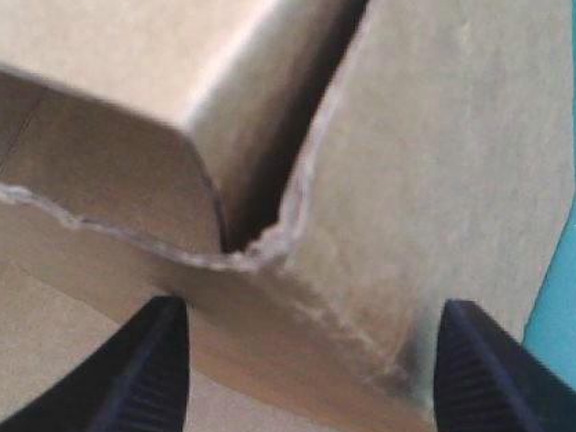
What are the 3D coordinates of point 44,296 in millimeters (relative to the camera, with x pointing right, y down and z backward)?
(-112, 37, -324)

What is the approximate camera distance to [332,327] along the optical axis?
100 mm

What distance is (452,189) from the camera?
0.402 ft

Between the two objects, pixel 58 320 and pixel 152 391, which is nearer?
pixel 152 391

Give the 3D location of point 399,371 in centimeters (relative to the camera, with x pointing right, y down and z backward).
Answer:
(2.0, 2.8, -12.6)

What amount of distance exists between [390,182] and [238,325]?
0.04 metres

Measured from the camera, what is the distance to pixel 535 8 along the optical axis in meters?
0.13

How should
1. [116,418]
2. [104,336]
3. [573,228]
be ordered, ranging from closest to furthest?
[116,418], [573,228], [104,336]

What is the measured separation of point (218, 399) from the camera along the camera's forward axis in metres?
0.27

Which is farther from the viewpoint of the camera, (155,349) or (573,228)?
(573,228)

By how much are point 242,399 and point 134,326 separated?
173 mm

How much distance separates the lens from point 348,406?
6.67 inches

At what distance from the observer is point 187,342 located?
0.390ft

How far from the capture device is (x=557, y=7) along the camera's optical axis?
0.476ft

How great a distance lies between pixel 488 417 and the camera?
3.70 inches

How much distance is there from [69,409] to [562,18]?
0.13 metres

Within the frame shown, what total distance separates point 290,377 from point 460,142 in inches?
2.88

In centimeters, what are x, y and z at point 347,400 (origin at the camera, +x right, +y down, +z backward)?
(1.4, 4.3, -16.2)

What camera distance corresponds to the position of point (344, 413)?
188mm

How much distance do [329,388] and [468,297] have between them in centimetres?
3.7

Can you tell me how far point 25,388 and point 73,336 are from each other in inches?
1.23

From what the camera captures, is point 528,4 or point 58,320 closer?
point 528,4

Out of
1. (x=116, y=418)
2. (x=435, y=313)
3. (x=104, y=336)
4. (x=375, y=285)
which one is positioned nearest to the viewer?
(x=116, y=418)
